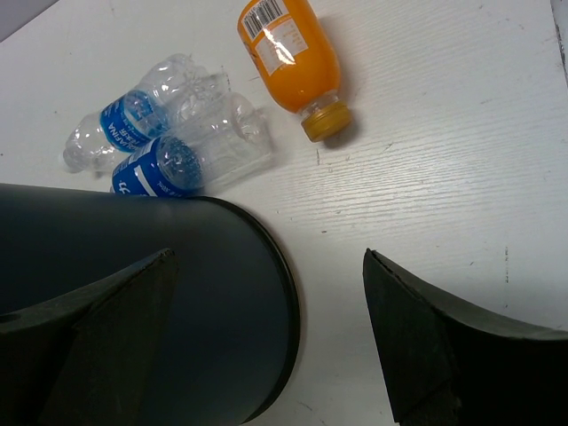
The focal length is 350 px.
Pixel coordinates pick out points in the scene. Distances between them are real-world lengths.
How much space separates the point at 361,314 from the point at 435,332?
0.22m

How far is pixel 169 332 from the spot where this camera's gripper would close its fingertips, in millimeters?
87

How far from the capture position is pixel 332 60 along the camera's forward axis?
27.7 centimetres

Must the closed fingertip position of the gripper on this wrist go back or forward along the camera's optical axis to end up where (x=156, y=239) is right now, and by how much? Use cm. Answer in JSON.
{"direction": "forward", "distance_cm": 6.7}

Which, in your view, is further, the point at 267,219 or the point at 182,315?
the point at 267,219

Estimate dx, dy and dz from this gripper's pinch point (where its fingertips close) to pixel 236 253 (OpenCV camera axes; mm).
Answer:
(-31, 11, 125)

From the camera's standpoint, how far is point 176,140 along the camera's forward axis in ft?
1.18

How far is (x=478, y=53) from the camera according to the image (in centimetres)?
26.3

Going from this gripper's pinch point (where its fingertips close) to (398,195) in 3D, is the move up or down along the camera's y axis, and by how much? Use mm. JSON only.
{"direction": "up", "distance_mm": 35}

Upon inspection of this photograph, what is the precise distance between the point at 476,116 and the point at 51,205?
11.43 inches

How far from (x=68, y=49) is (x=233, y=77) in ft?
1.02

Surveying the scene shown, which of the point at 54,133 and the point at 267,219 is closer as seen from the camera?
the point at 267,219

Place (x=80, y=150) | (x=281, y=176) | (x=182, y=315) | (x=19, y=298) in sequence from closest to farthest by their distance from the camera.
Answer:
(x=19, y=298) < (x=182, y=315) < (x=281, y=176) < (x=80, y=150)

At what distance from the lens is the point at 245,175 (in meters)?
0.36

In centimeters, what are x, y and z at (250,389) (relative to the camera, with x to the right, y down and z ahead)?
(-2.6, 13.2, 26.7)

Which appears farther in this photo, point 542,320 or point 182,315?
point 542,320

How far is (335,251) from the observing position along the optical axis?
31.1 centimetres

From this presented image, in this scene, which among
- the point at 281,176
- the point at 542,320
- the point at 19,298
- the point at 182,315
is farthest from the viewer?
the point at 281,176

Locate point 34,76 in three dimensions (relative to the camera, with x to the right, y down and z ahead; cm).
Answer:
(-39.5, -22.4, 54.3)

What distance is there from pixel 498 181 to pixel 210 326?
0.23 metres

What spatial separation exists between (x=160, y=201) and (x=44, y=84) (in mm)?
427

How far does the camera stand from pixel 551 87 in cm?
24.2

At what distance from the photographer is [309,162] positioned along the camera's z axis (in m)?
0.33

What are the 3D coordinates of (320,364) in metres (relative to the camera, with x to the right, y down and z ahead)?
(0.033, 0.132, 0.314)

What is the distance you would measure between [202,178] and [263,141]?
3.09 inches

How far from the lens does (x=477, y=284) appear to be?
259 mm

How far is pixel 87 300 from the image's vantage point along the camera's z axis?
3.35 inches
